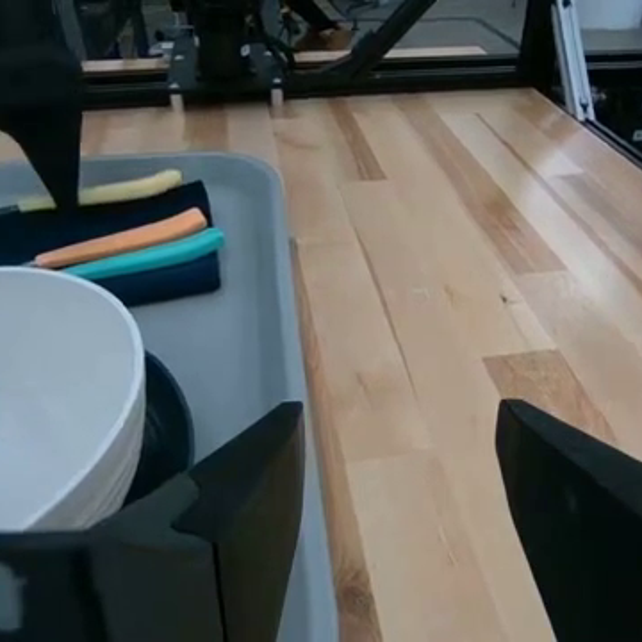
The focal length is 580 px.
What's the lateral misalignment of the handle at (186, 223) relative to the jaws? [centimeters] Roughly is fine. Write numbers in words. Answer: Left by twelve centimetres.
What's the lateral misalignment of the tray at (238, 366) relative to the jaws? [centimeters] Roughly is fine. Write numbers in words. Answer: Left by seven centimetres.
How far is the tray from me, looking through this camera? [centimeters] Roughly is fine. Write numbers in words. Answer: Thirty-one centimetres.
